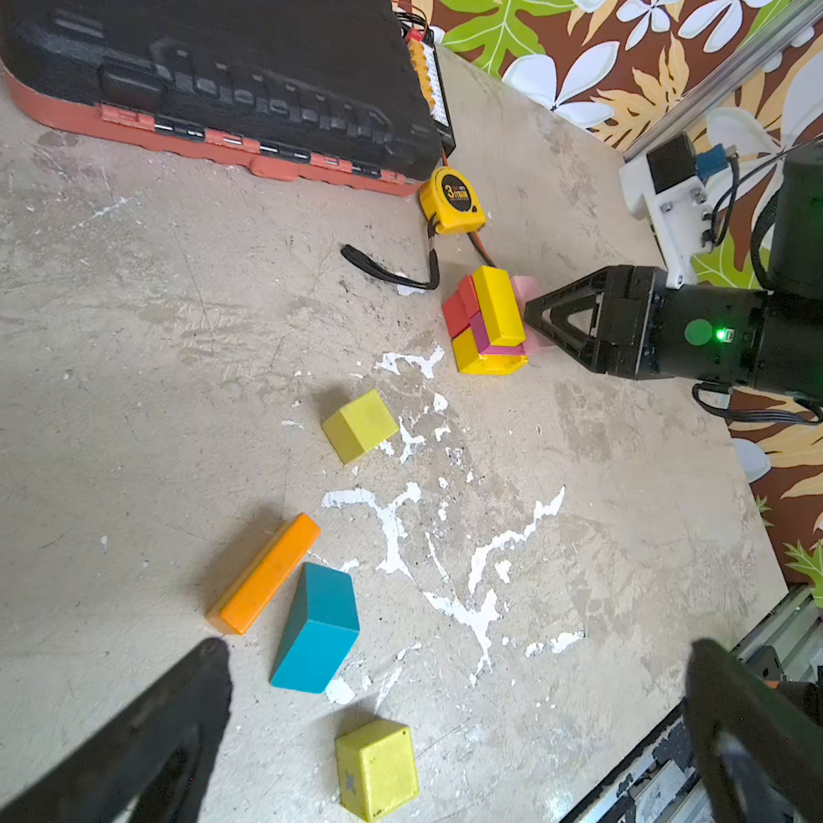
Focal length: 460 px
Prompt: Camera-to-yellow cube @ column 376, row 756 range (inches)?
Response: Roughly 8.9 inches.

Prompt: What does the teal block measure across (inches)?
Response: Roughly 1.4 inches.

